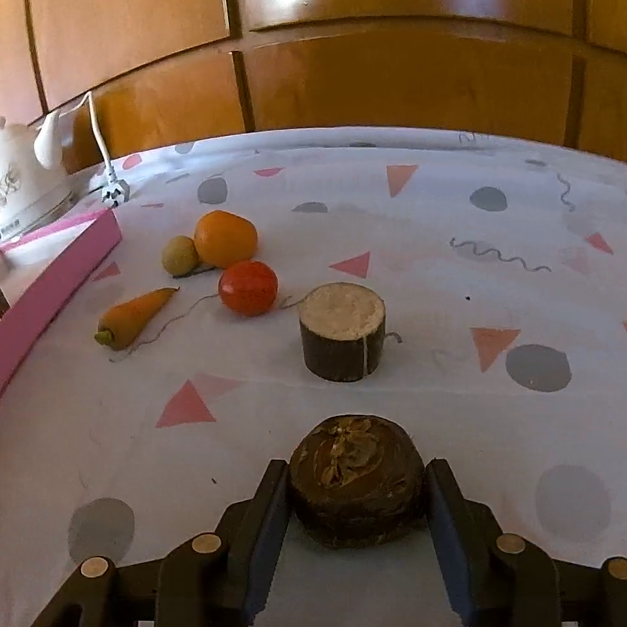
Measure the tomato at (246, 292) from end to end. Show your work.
Real span ≈ 2.8 cm
Edges: (239, 313), (257, 260)
Span in the image = sqrt((257 - 239)^2 + (313 - 260)^2) = 56 px
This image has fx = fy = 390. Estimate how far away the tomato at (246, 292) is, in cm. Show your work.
Distance = focal length * real span / span in the image = 390 * 2.8 / 56 = 19.5 cm
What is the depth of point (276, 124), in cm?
39.3
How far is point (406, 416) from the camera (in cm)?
14.2
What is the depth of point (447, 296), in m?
0.194
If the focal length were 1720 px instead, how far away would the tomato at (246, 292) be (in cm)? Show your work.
Distance = focal length * real span / span in the image = 1720 * 2.8 / 56 = 86.0 cm
